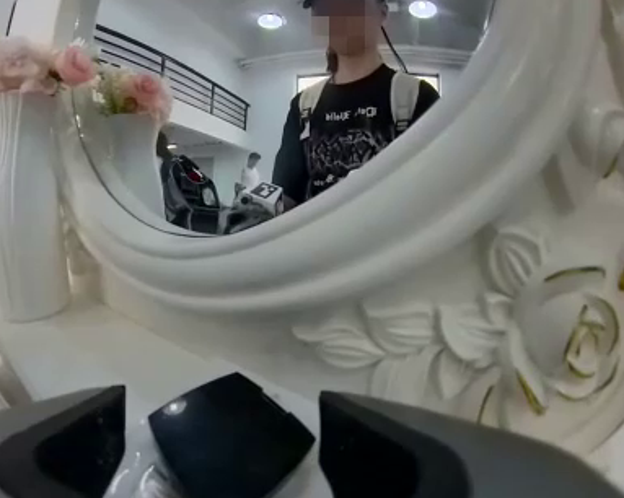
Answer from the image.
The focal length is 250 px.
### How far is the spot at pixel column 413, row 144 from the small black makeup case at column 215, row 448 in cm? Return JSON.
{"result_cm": 15.9}

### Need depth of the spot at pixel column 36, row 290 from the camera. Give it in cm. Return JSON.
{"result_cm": 13.8}

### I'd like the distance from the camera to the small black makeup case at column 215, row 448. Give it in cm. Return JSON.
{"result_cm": 8.5}

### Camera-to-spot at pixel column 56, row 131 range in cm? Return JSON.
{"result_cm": 15.7}

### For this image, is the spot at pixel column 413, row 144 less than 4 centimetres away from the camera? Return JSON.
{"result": false}

